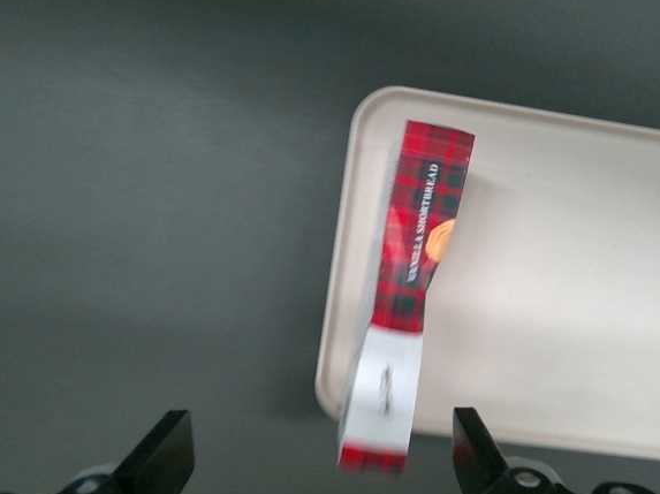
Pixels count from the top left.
### tray visible? Return a boolean.
true

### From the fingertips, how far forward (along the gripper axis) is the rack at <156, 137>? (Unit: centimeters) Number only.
not in view

